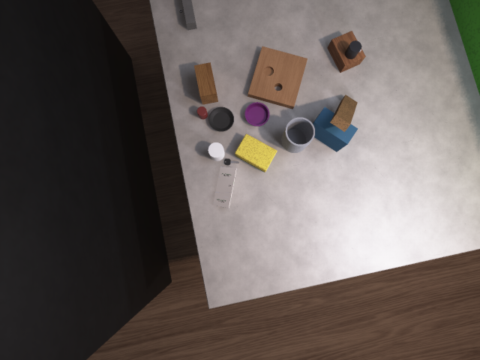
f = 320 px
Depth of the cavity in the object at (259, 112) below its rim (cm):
1.4 cm
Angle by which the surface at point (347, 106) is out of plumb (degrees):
42°
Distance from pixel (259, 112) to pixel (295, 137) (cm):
13.2 cm
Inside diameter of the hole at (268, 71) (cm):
3.0 cm
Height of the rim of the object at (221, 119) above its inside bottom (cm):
0.9 cm
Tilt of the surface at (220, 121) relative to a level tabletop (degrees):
0°
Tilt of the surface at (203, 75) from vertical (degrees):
90°
